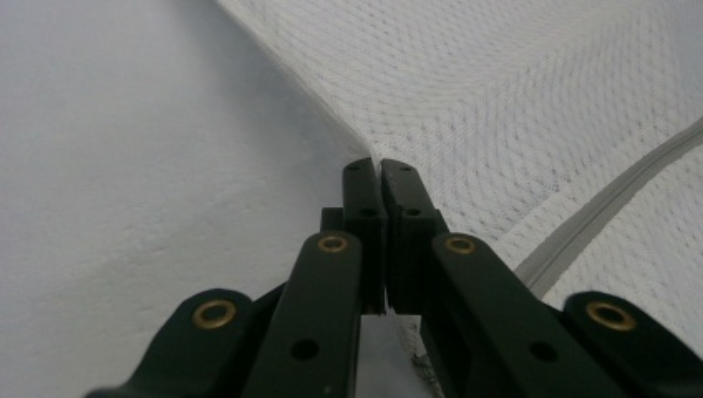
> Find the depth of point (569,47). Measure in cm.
18.3 centimetres
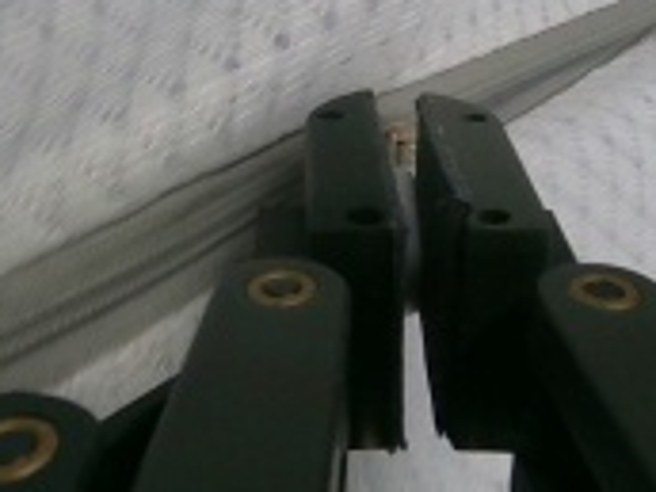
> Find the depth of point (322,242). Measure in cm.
8.1 centimetres
